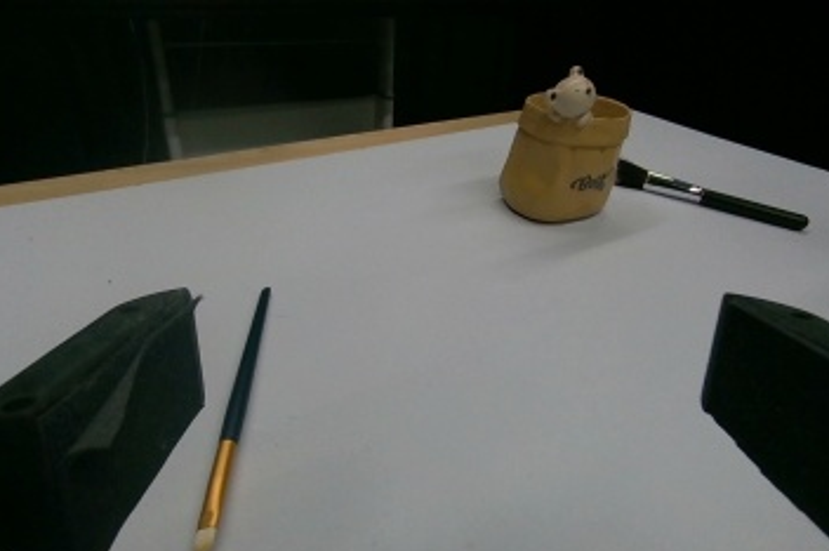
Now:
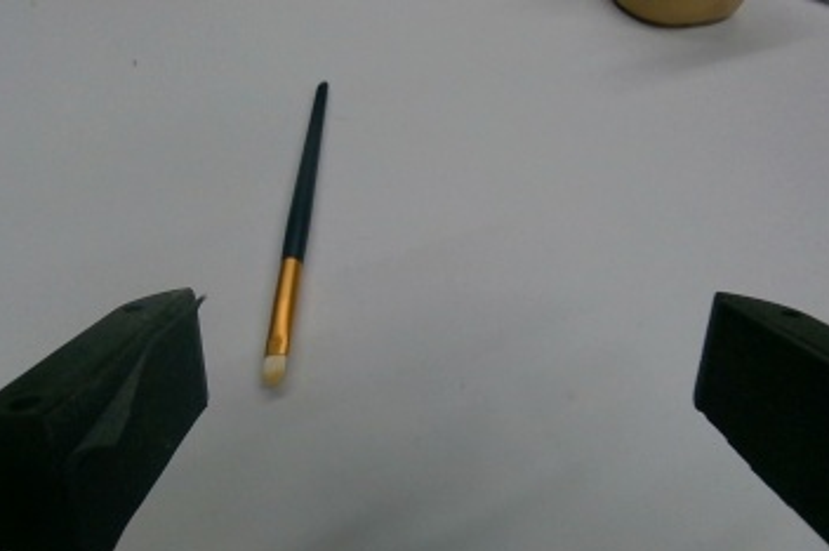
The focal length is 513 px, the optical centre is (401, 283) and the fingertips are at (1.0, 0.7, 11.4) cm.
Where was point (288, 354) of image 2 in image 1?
[218, 526]
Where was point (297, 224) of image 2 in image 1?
[235, 409]
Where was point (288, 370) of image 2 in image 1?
[217, 542]
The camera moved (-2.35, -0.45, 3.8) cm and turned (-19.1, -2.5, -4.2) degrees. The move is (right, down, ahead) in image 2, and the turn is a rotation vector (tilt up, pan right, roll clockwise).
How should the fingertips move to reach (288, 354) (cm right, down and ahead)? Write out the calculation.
Same point in image 1: (218, 526)
Lens distortion: small
With the camera's turn undone = (218, 526) rotated by (19.1, 2.5, 4.2) degrees = (248, 326)
Disparity in x = 248 - 288 = -40 px
Pixels from centre = 248 - 401 = -153 px
Depth = (focal length × move right - pixels from centre × move ahead) / disparity = (513 × (-2.35) - (-153) × 3.8) / (-40) = (-1205.55 - (-581.4)) / (-40) = -624.15 / (-40) = 15.6 cm
Right of the camera = (x - centre x) × depth / focal length = (288 - 401) × 15.6 / 513 = -3.4 cm
Down from the camera = (y - centre y) × depth / focal length = (354 - 283) × 15.6 / 513 = 2.2 cm
From the fingertips = (right, down, depth) - fingertips = (-3.4, 2.2, 15.6) - (1.0, 0.7, 11.4) = (-4.4, 1.5, 4.2) cm
Between the fingers? no
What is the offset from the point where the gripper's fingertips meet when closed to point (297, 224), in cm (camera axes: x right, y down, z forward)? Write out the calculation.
Same point in image 1: (235, 409)
Lens distortion: small
With the camera's turn undone = (235, 409) rotated by (19.1, 2.5, 4.2) degrees = (260, 224)
Disparity in x = 260 - 297 = -37 px
Pixels from centre = 260 - 401 = -141 px
Depth = (focal length × move right - pixels from centre × move ahead) / disparity = (513 × (-2.35) - (-141) × 3.8) / (-37) = (-1205.55 - (-535.8)) / (-37) = -669.75 / (-37) = 18.1 cm
Right of the camera = (x - centre x) × depth / focal length = (297 - 401) × 18.1 / 513 = -3.7 cm
Down from the camera = (y - centre y) × depth / focal length = (224 - 283) × 18.1 / 513 = -2.1 cm
From the fingertips = (right, down, depth) - fingertips = (-3.7, -2.1, 18.1) - (1.0, 0.7, 11.4) = (-4.7, -2.8, 6.7) cm
Between the fingers? no
